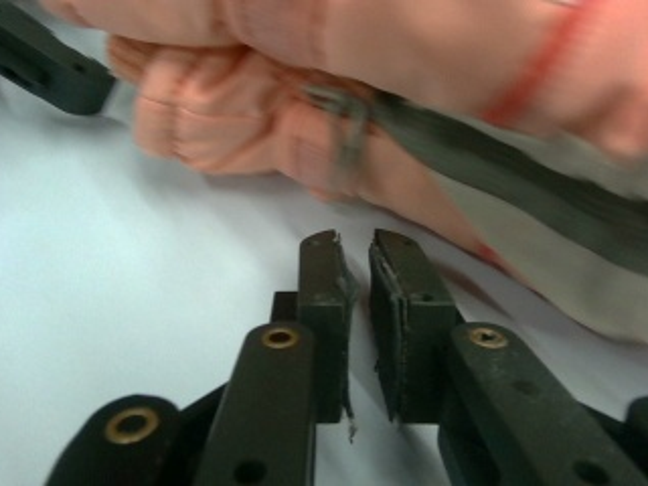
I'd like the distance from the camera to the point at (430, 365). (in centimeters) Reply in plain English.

Measured from the camera, the point at (430, 365) is 7.5 cm away.

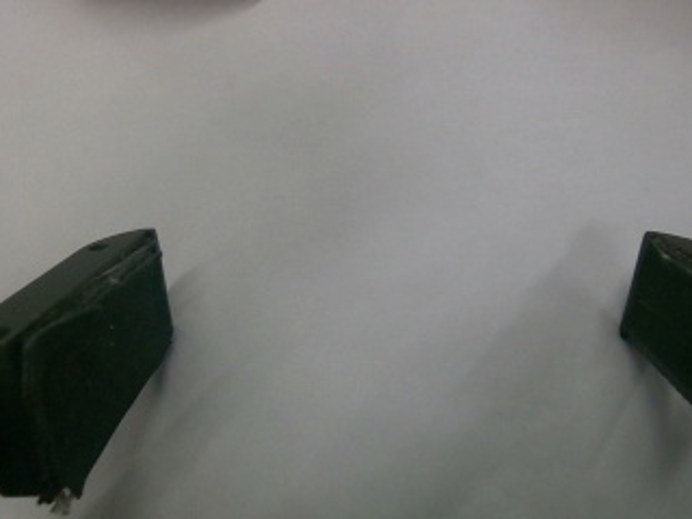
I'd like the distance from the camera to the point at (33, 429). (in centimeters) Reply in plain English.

Measured from the camera, the point at (33, 429) is 5.6 cm away.

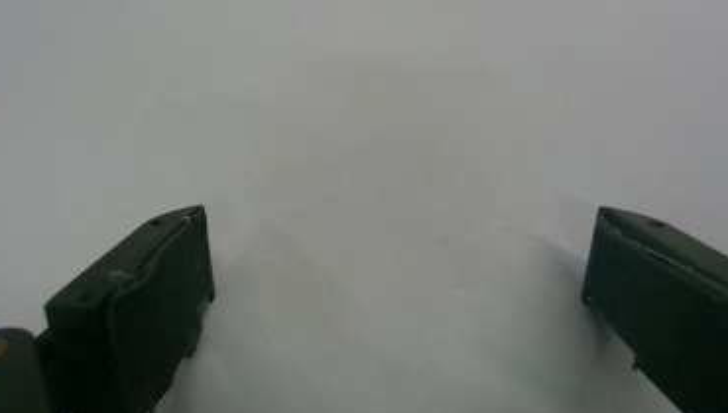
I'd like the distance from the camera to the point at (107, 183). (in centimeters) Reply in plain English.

Measured from the camera, the point at (107, 183) is 12.0 cm away.

